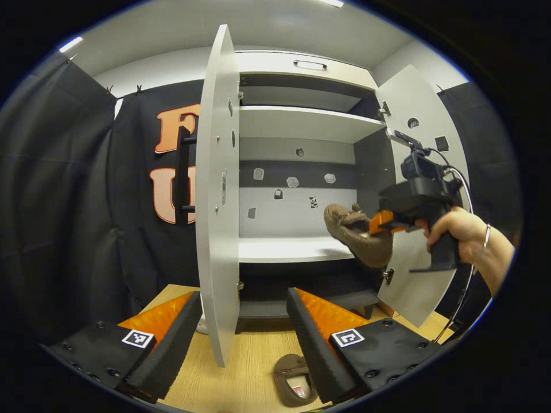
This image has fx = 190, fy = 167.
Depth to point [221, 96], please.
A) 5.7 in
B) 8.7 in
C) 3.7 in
B)
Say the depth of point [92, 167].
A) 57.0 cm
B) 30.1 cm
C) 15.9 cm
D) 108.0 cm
A)
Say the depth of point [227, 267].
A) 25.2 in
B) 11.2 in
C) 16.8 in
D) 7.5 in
B)
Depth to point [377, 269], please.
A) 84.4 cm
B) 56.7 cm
B)
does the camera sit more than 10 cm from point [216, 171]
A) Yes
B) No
A)
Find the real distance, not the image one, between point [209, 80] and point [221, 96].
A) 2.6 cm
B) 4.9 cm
B)
